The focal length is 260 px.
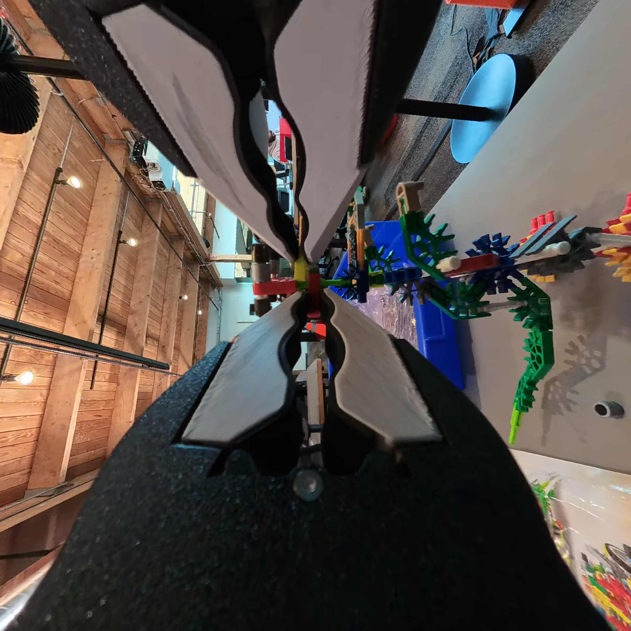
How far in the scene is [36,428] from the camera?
275.9 centimetres

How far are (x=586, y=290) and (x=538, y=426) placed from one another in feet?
0.360

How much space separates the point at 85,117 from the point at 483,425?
532.5 centimetres

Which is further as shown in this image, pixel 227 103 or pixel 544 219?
pixel 544 219

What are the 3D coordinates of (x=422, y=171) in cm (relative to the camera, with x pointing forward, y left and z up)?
(170.8, -68.8, 93.0)

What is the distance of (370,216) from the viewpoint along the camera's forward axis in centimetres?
264.6

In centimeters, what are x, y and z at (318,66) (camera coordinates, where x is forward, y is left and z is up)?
(6.5, -0.1, 6.1)

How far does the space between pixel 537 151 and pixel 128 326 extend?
531.1 centimetres

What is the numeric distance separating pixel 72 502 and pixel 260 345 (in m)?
3.673

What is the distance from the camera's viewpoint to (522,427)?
8.75 inches

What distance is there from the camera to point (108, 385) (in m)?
3.919

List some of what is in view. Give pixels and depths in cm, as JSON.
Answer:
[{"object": "white table", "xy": [563, 153], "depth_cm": 18.9}, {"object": "single red connector", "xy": [313, 288], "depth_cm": 13.4}, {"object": "single yellow connector", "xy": [301, 269], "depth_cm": 13.4}]

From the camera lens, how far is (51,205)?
9.760 feet

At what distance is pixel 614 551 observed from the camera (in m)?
0.155

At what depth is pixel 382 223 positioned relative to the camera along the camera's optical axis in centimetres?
31.4

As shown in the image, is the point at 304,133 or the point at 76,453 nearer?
the point at 304,133

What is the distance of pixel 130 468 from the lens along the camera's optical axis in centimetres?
5.8

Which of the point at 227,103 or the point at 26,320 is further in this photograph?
the point at 26,320
